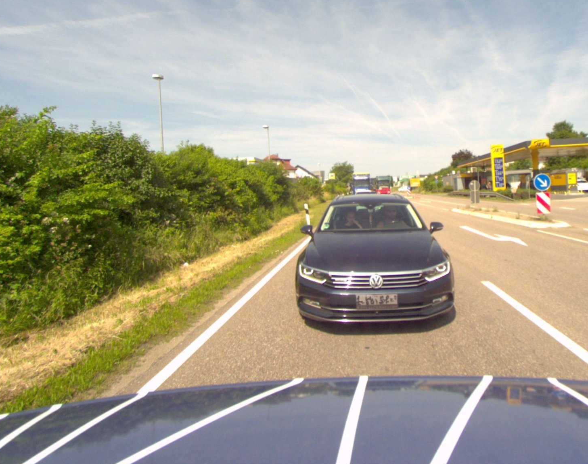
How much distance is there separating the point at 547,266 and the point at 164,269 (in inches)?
350

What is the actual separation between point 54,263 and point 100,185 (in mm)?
3121

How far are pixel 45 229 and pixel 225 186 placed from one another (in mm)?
9670

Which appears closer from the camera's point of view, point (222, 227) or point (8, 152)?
point (8, 152)

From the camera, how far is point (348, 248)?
4546 mm

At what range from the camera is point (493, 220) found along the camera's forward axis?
48.4ft

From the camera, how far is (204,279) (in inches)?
303

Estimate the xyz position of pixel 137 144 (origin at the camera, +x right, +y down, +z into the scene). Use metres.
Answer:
(-4.35, -2.60, 11.45)

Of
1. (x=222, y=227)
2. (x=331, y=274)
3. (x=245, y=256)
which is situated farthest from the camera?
(x=222, y=227)

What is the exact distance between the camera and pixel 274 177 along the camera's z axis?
25812 mm

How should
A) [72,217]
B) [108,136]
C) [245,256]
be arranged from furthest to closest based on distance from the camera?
[108,136] → [245,256] → [72,217]

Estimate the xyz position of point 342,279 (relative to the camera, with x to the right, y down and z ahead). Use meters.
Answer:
(0.54, 0.48, 3.85)

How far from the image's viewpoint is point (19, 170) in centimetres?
786

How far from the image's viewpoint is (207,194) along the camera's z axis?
15100 mm

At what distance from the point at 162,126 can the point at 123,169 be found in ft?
42.7

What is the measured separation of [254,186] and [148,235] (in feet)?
29.1

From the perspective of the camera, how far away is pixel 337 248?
455 cm

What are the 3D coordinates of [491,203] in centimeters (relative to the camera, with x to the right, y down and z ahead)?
(1675, -230, 2838)

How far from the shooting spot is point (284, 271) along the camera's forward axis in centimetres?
806

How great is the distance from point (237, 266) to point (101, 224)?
2.94 meters

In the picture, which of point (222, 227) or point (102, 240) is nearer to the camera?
point (102, 240)

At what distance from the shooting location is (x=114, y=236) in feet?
29.6

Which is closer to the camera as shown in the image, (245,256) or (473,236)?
(245,256)
